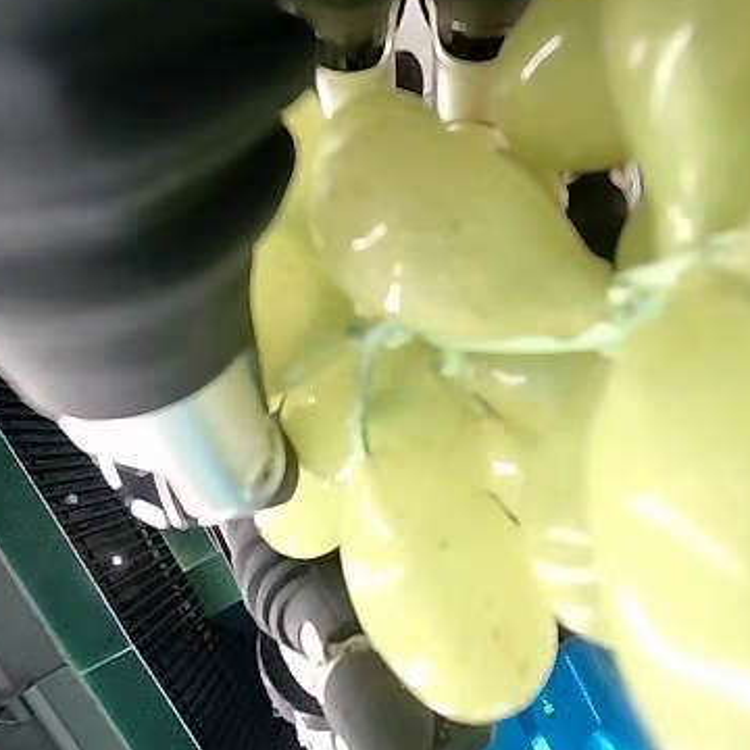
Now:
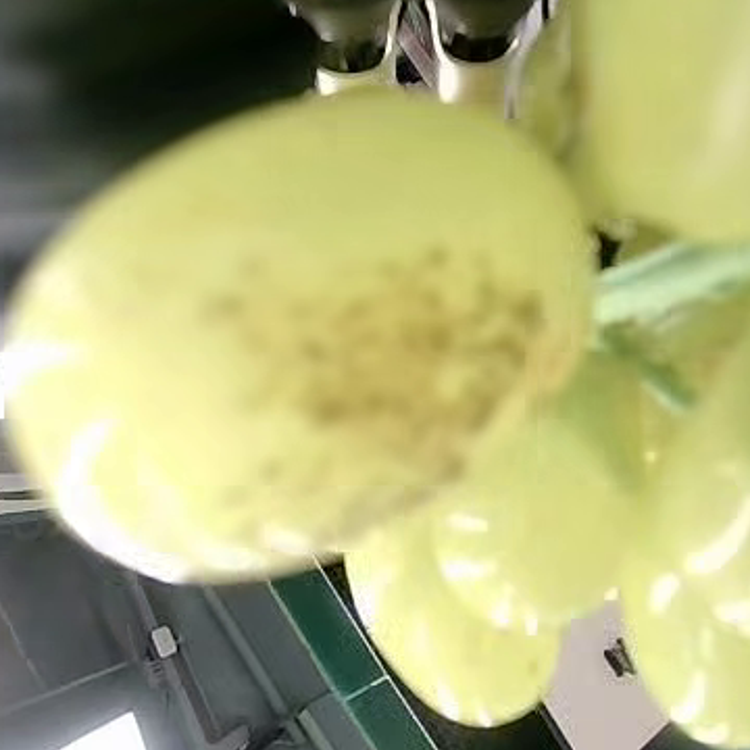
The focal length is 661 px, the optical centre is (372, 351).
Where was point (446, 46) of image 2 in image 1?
on the gripper
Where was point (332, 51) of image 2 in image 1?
on the gripper
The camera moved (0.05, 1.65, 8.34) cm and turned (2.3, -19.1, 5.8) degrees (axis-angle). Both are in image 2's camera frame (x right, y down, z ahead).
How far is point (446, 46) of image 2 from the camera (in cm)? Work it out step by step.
In image 1: it moves with the camera, so can't triangulate
Depth by eye ≈ 11.1 cm
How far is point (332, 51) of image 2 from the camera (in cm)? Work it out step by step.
In image 1: it moves with the camera, so can't triangulate
Depth by eye ≈ 10.2 cm
